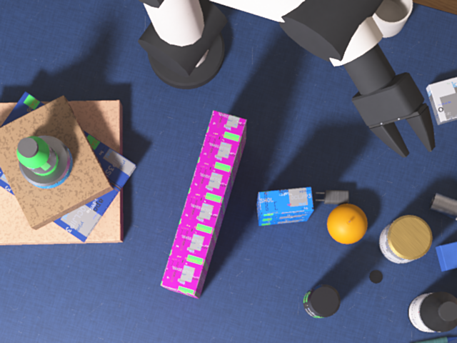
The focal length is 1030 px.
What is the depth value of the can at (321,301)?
5.5 ft

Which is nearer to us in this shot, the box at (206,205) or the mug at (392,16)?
the box

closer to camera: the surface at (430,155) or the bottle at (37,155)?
the bottle at (37,155)

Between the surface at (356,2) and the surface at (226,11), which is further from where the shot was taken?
the surface at (226,11)

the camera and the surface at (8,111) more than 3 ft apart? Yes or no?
yes

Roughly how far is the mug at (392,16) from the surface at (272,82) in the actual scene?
0.8 ft

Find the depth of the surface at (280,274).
5.9 ft

